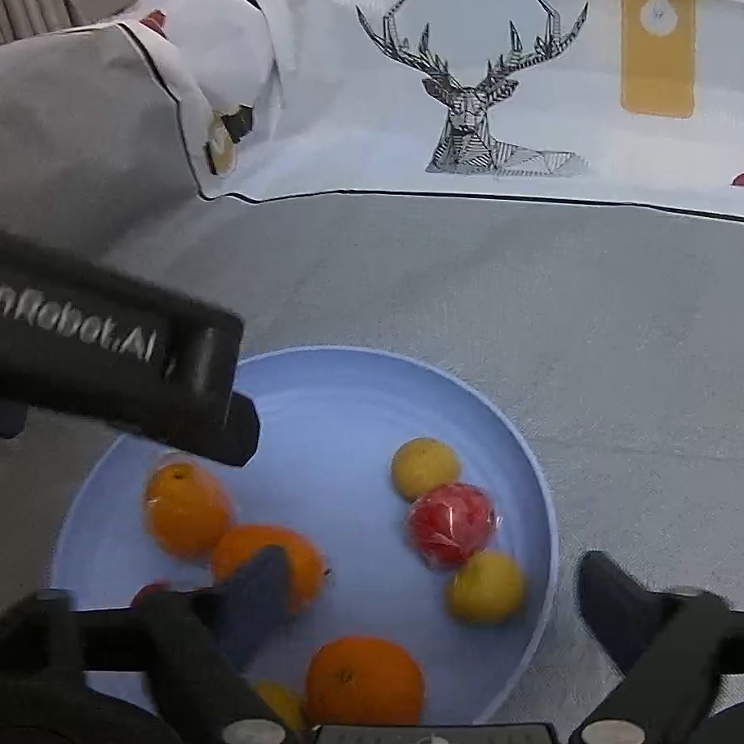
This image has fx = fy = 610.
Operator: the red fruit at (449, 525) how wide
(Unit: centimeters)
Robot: That'd be about 3.2 centimeters.
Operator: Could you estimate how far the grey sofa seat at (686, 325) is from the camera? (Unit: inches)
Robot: That's 11.8 inches.
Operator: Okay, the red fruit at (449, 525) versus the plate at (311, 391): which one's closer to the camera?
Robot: It's the red fruit.
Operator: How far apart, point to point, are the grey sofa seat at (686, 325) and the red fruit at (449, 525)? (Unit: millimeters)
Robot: Best guess: 176 millimeters.
